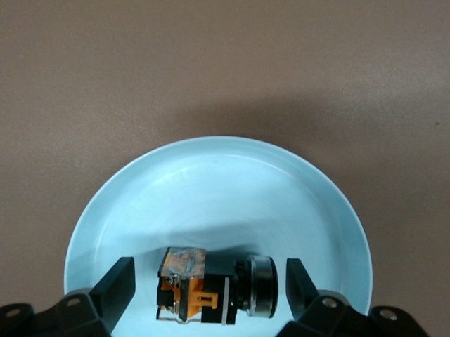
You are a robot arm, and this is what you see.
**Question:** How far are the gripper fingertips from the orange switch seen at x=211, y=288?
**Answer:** 1.4 cm

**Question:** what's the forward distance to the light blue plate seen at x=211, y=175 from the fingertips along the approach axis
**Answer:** 0.8 cm

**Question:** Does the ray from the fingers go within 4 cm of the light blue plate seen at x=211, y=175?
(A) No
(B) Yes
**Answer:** (A)

